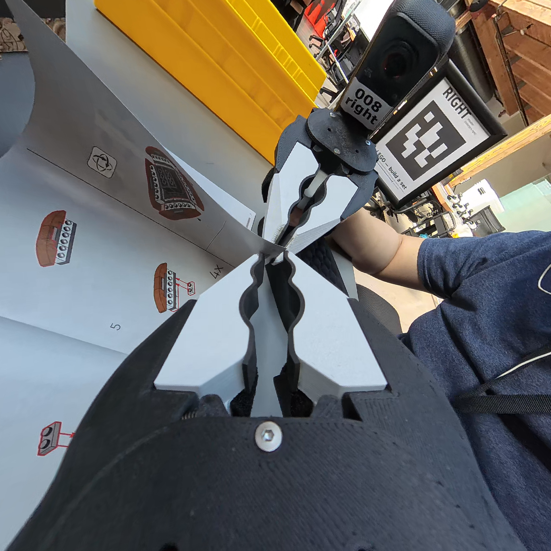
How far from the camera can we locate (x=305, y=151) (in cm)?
18.7

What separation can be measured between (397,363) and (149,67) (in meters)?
0.388

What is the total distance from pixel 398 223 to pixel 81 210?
3.236 metres

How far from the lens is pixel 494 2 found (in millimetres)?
4682

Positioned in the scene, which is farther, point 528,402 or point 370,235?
point 370,235

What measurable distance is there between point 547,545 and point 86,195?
0.454m

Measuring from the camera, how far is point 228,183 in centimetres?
28.2

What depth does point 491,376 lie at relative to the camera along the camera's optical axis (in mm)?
259

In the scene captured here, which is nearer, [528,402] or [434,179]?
[528,402]

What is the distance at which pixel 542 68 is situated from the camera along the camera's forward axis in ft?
14.776

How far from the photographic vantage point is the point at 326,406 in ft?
0.192

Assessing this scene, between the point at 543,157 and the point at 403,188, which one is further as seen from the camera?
the point at 543,157

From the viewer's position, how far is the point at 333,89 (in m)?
4.087

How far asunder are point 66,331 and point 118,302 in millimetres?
31

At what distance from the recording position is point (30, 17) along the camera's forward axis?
9.8cm

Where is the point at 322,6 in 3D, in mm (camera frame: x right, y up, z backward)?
(938, 5343, -4591)

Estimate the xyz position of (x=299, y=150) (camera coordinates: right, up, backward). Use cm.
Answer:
(1.9, 10.0, -18.5)
